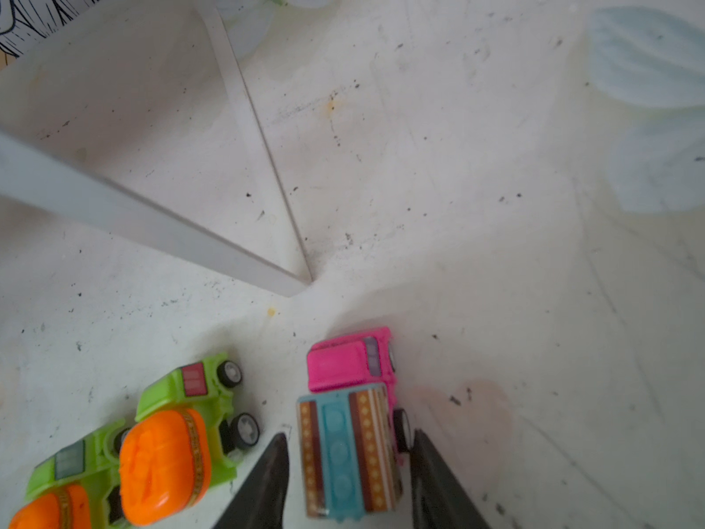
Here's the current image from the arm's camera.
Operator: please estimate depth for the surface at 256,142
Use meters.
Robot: 0.166 meters
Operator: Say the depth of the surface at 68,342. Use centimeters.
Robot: 17.1 centimeters
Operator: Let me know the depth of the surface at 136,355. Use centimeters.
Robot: 15.2 centimeters
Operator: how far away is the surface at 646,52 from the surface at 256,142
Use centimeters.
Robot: 17.0 centimeters
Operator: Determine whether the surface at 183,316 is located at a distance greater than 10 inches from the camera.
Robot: No
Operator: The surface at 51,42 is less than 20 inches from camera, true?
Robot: Yes
